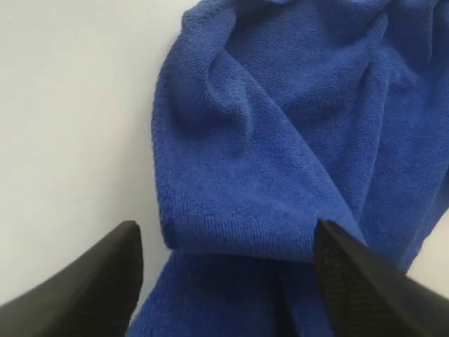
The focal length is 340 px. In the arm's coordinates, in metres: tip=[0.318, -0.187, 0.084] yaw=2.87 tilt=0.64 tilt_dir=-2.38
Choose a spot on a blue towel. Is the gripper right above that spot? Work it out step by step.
Blue towel: pixel (302, 110)
Spot straight below the gripper: (223, 244)
Error right in the picture ~ 0.066 m
Error up in the picture ~ 0.071 m
Picture right, in the arm's axes = (cos(yaw), sin(yaw)) = (cos(2.87), sin(2.87)) = (-0.963, 0.268)
Picture up, in the arm's axes = (-sin(yaw), cos(yaw)) = (-0.268, -0.963)
Move = error right * picture right + error up * picture up = 0.066 * (-0.963, 0.268) + 0.071 * (-0.268, -0.963) = (-0.083, -0.051) m
Goal = tip + move = (0.318, -0.187) + (-0.083, -0.051) = (0.235, -0.238) m
Length of the move = sqrt((-0.083)**2 + (-0.051)**2) = 0.097 m
Lined up (within 0.02 m)? 0.097 >= 0.02, so no
